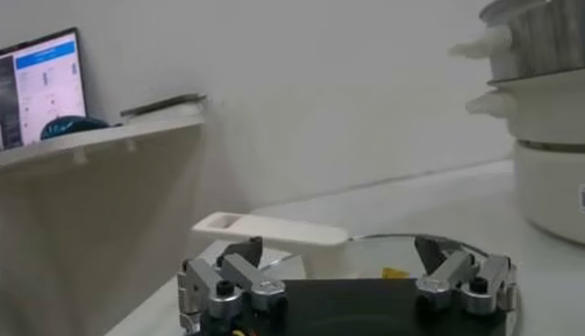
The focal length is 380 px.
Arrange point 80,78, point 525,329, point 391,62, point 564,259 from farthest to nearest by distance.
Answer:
point 80,78 > point 391,62 > point 564,259 > point 525,329

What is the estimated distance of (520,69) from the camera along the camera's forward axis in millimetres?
312

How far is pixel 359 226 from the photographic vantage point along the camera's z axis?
0.525 m

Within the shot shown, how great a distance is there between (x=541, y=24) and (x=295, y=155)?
1.664 ft

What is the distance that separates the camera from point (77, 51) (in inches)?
32.18

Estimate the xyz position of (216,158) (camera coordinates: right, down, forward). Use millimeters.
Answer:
(-151, -20, 785)

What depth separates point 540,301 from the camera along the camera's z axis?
265 millimetres

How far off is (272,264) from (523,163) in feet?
0.972

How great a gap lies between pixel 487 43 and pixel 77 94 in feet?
2.632

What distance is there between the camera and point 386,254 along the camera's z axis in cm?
41.9

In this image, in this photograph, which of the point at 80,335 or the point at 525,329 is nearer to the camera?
the point at 525,329

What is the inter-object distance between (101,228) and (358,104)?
62.7cm

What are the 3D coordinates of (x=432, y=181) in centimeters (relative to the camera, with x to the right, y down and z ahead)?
(23.6, 2.3, 63.3)

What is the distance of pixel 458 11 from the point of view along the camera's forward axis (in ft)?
2.058

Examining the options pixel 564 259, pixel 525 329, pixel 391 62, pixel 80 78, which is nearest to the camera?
pixel 525 329

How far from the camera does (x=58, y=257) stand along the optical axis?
3.029ft

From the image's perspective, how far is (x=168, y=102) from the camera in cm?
71.9

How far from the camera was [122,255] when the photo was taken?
0.879 m

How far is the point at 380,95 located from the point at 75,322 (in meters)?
0.875

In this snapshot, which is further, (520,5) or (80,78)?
(80,78)

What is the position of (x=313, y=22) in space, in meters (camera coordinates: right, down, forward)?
(0.039, -0.267, 0.690)

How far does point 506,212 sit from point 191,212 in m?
0.604

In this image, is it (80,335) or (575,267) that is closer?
(575,267)
